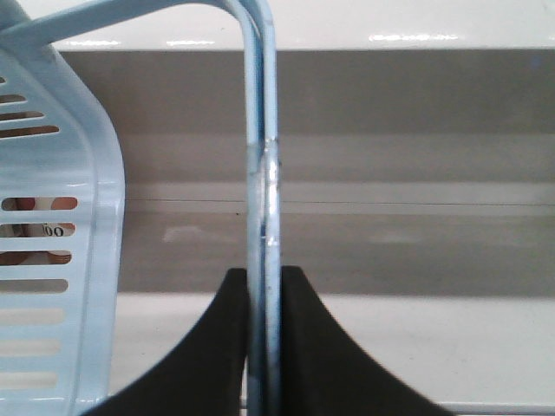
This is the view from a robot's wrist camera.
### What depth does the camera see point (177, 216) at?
approximately 59.3 cm

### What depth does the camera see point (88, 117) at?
approximately 24.8 cm

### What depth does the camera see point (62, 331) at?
approximately 24.4 cm

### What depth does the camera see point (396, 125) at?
approximately 51.2 cm

